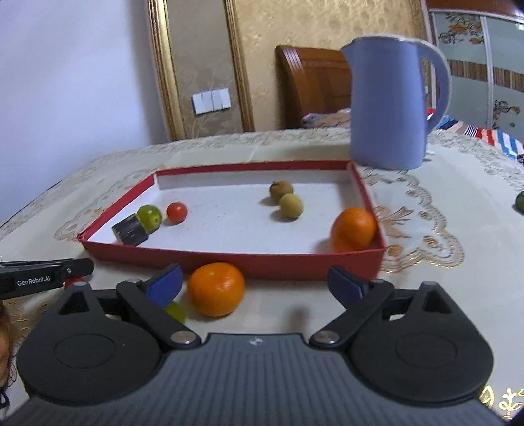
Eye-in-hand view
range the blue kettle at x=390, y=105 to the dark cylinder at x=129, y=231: 41.9 cm
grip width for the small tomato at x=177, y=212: 2.9 cm
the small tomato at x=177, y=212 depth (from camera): 29.7 cm
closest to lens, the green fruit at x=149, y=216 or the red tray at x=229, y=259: the red tray
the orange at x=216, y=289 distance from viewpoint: 16.6 cm
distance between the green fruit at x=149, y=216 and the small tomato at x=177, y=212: 3.6 cm
